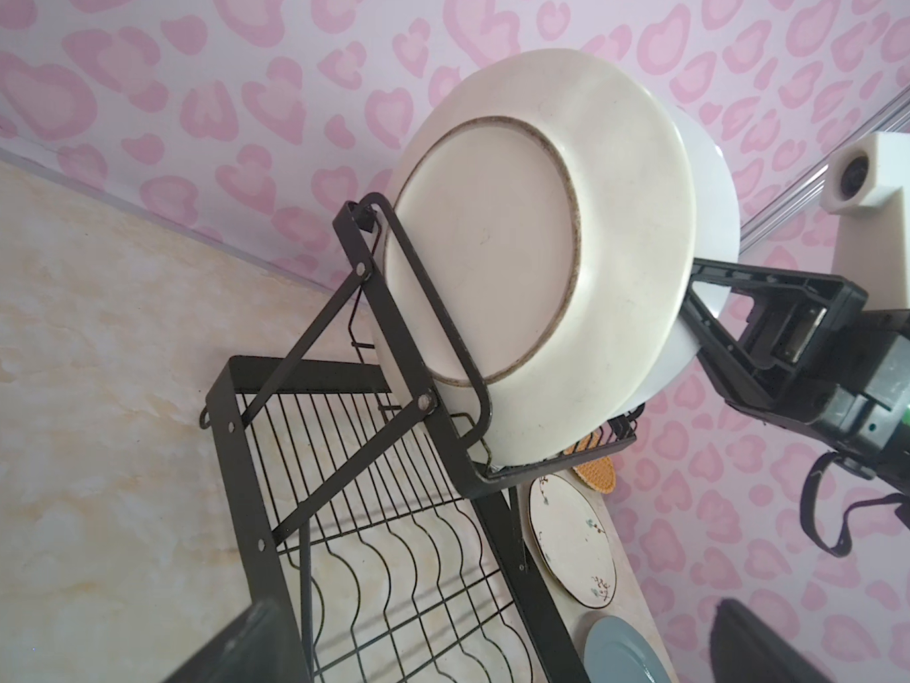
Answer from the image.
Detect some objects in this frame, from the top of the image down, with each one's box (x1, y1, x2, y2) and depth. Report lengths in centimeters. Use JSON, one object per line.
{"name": "white plate", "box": [380, 49, 695, 466], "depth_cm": 21.2}
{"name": "white plate", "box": [611, 108, 740, 415], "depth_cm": 22.9}
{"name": "orange object", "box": [574, 456, 616, 494], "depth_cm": 88.4}
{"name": "white plate", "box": [529, 475, 617, 609], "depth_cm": 70.0}

